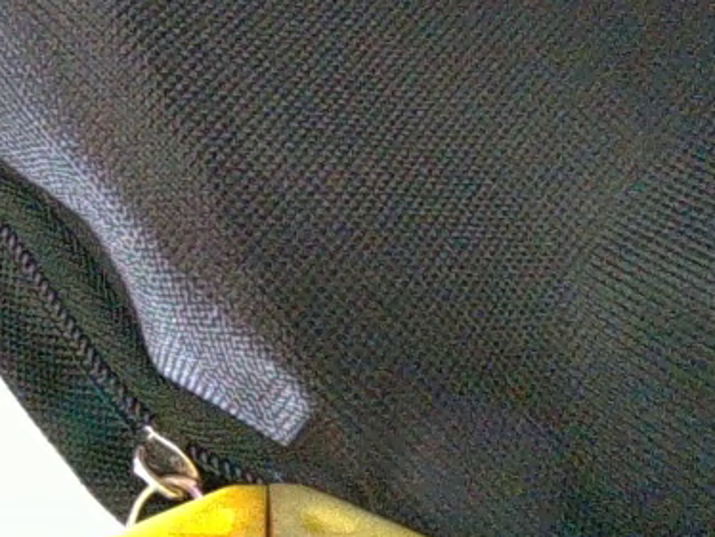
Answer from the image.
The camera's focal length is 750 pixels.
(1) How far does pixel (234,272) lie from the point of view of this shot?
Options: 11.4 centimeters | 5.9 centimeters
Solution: 11.4 centimeters
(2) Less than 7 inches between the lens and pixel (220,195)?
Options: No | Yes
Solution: Yes
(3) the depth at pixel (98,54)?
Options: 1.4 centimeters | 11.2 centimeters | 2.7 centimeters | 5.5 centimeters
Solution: 11.2 centimeters
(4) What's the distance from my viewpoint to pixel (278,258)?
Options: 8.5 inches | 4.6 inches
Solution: 4.6 inches
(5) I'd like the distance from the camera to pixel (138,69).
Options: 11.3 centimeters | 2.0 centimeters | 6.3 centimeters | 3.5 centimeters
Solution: 11.3 centimeters
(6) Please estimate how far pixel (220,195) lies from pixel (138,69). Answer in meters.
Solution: 0.023 meters
